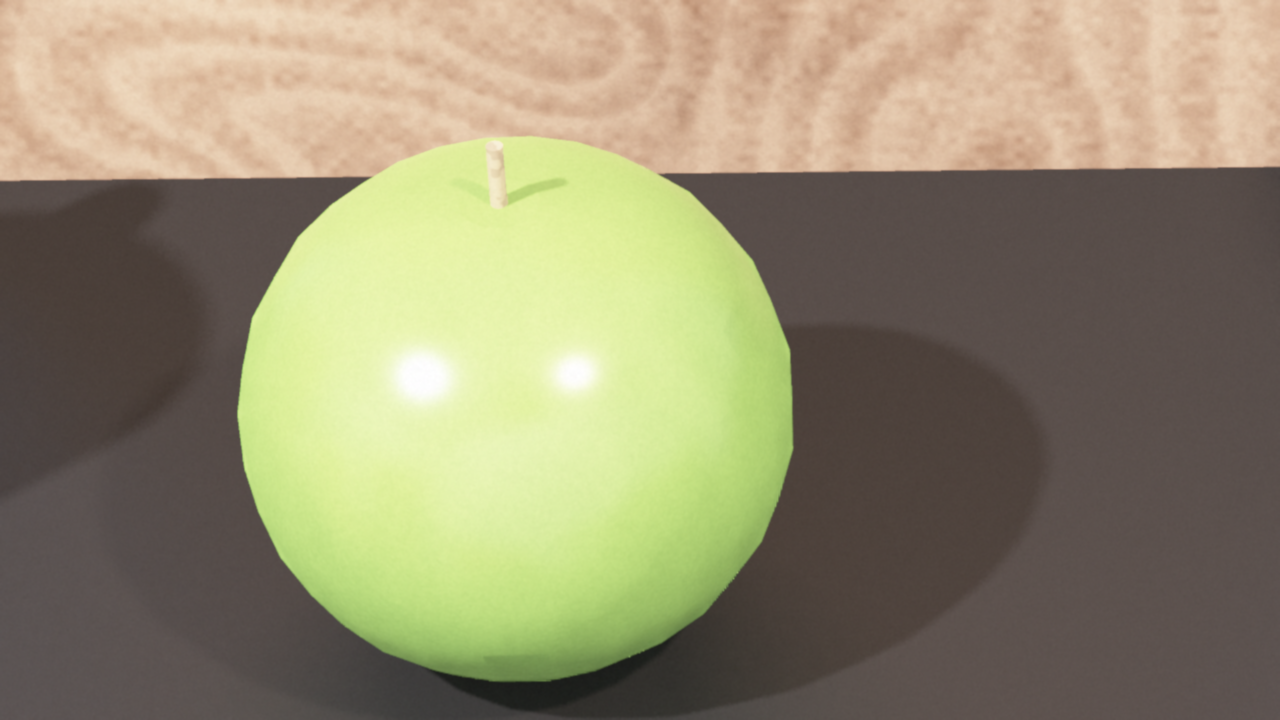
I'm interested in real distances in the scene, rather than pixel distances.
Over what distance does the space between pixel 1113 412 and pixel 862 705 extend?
0.257 feet

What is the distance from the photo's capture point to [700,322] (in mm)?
780

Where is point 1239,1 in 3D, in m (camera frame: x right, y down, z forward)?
(0.097, -0.058, 0.888)

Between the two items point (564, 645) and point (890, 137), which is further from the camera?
point (890, 137)

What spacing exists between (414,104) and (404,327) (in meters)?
0.14

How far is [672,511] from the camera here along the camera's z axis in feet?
2.55

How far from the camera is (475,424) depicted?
76.7 cm

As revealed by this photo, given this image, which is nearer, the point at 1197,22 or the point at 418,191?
the point at 418,191

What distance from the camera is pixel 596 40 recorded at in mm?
900

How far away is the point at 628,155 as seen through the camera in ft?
3.00

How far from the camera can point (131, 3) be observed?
0.90 m

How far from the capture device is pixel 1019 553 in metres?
0.83

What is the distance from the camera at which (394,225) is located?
0.79m

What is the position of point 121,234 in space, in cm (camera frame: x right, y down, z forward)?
(-8.6, -2.1, 91.0)

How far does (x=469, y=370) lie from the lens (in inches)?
30.25

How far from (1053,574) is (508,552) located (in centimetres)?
9.9

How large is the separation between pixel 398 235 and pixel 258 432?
0.04m

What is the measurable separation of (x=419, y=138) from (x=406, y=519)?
0.15 m

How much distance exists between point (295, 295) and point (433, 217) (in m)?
0.02

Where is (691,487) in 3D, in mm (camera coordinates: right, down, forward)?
(7, 18, 778)

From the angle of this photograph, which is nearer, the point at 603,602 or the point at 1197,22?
the point at 603,602
